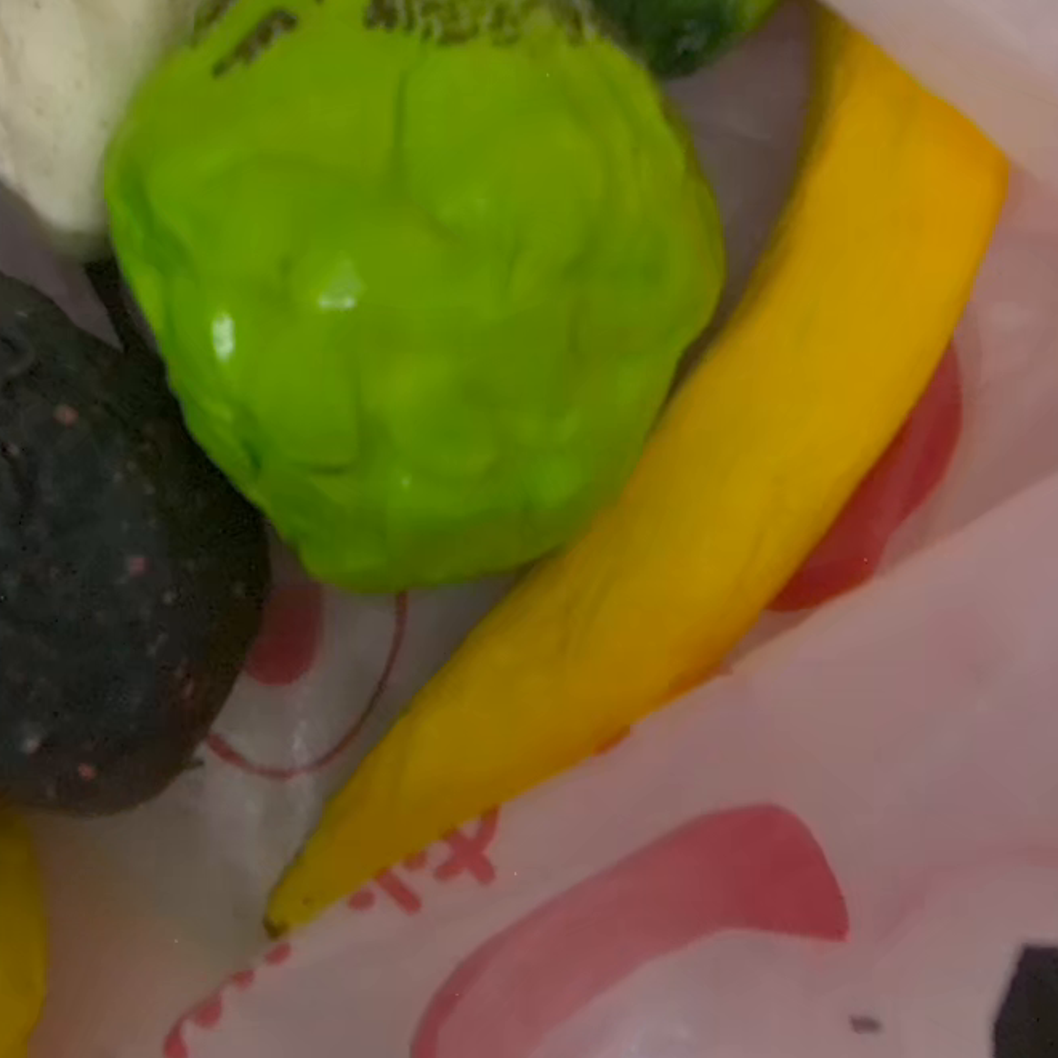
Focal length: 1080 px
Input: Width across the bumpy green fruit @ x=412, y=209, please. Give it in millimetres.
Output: 57
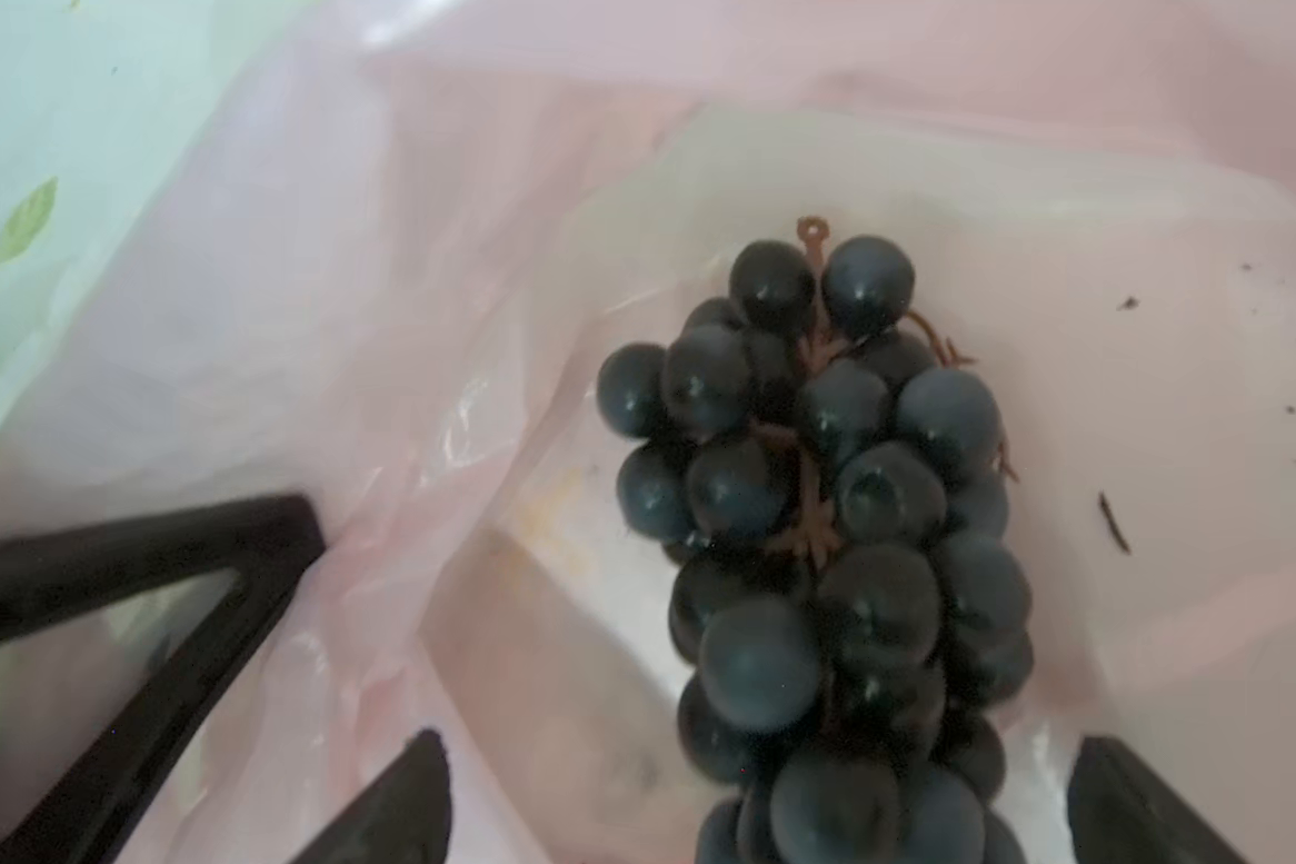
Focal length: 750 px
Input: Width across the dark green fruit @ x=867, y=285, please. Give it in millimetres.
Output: 18
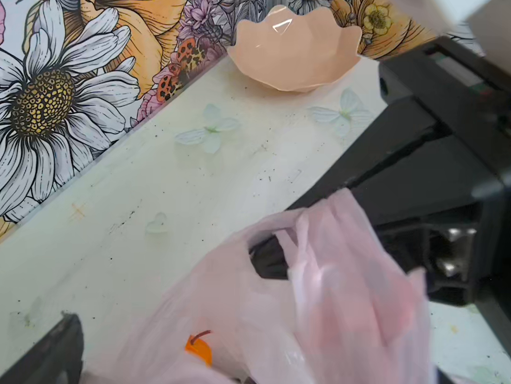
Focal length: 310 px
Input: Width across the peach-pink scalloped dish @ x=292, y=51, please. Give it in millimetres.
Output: 235
